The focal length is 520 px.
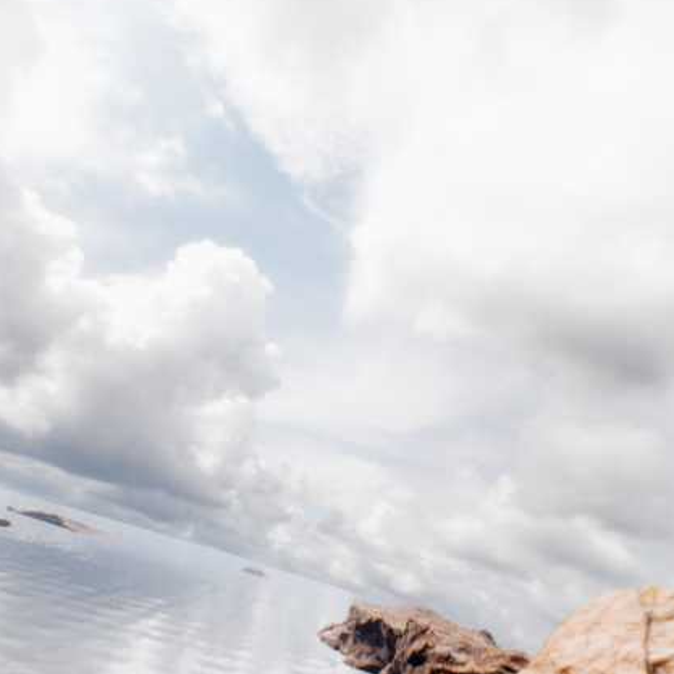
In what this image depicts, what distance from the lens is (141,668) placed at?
227 feet

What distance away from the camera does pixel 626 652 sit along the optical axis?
128 feet

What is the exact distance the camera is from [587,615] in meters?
44.8

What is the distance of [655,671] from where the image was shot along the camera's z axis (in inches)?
1432

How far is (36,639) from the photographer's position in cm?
6783

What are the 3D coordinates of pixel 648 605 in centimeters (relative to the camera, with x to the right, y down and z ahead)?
(2539, 2242, 4216)

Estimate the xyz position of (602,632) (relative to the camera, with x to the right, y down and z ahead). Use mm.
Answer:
(21797, 24918, 42100)

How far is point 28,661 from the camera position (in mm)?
58650

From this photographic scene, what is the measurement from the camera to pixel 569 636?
44.0 meters

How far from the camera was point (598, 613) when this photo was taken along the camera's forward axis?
44.3m

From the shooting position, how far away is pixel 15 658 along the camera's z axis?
58.5m
